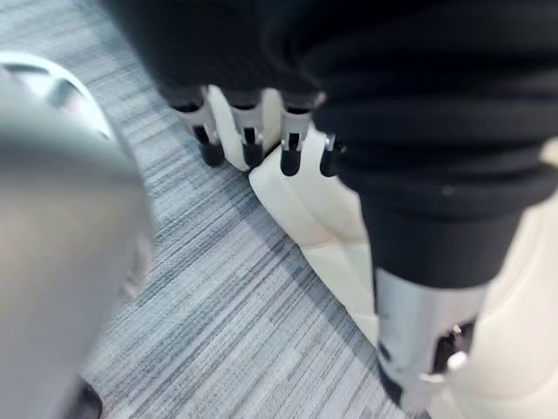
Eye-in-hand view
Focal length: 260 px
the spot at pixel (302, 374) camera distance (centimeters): 58
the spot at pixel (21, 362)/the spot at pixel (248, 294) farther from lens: spot at pixel (248, 294)
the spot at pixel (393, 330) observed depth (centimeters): 8
